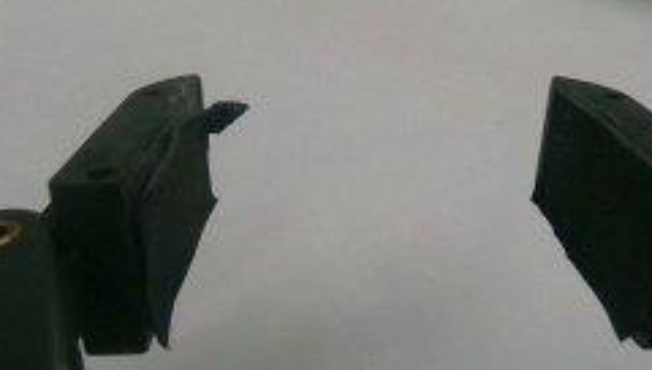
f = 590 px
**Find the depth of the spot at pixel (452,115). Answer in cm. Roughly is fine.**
Its depth is about 21 centimetres.

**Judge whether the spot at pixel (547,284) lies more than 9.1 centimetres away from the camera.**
yes

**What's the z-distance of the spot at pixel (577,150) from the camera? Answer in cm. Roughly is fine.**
It's roughly 10 centimetres from the lens.

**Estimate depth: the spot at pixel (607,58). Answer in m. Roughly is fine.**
0.24 metres.

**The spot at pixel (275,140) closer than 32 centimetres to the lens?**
yes

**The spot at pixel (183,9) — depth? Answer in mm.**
Its depth is about 233 millimetres.

